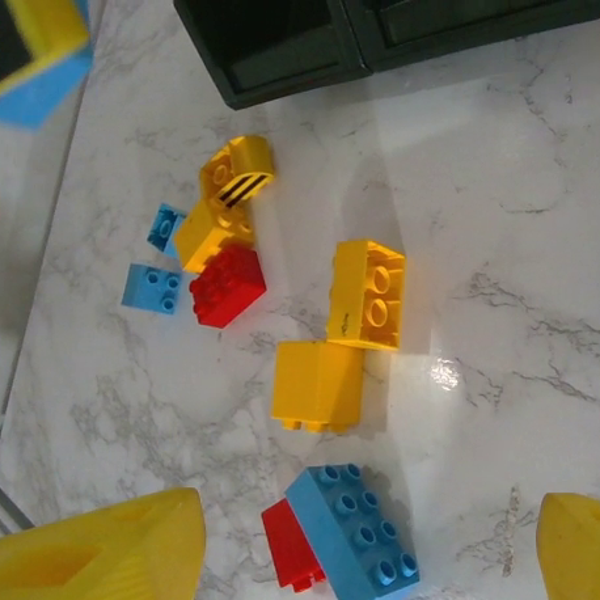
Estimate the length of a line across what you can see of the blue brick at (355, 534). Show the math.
Actual span ≈ 3.3 cm
Edges: (316, 554), (384, 520)
Span in pixels = sqrt((384 - 316)^2 + (554 - 520)^2) = 76 px
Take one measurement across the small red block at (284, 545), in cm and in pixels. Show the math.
Actual span ≈ 4.2 cm
Edges: (267, 510), (306, 588)
Span in pixels = sqrt((306 - 267)^2 + (588 - 510)^2) = 87 px
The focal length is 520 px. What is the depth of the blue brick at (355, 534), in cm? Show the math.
Depth = focal length * actual span / span in pixels = 520 * 3.3 / 76 = 22.6 cm
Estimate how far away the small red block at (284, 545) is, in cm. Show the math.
Depth = focal length * actual span / span in pixels = 520 * 4.2 / 87 = 25.1 cm
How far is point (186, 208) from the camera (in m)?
0.403
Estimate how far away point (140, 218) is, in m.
0.447
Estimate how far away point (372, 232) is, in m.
0.277
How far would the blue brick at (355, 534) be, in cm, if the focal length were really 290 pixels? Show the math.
Depth = focal length * actual span / span in pixels = 290 * 3.3 / 76 = 12.6 cm
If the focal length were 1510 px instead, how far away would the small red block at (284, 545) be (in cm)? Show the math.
Depth = focal length * actual span / span in pixels = 1510 * 4.2 / 87 = 72.9 cm
